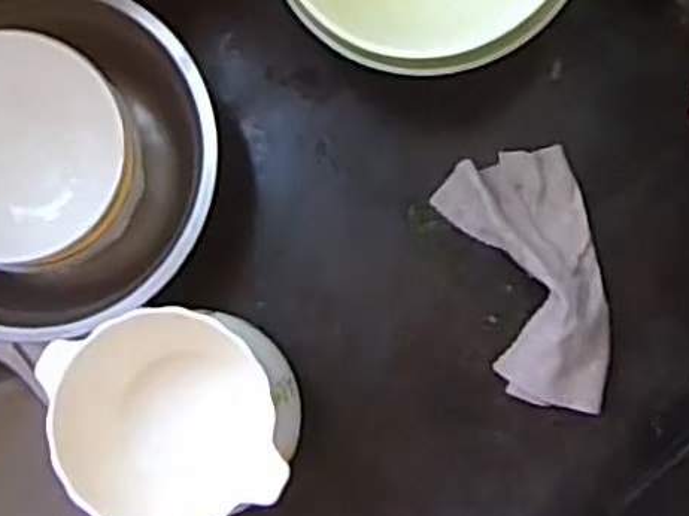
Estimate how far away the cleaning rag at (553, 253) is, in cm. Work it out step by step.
Opposite edges: (501, 151), (599, 412)
Physical span ≈ 18.8 cm
Apparent span = √((599 − 501)² + (412 − 151)²) = 279 px
Focal length ≈ 930 px
Depth = focal length × physical span ÷ apparent span = 930 × 18.8 ÷ 279 = 62.7 cm
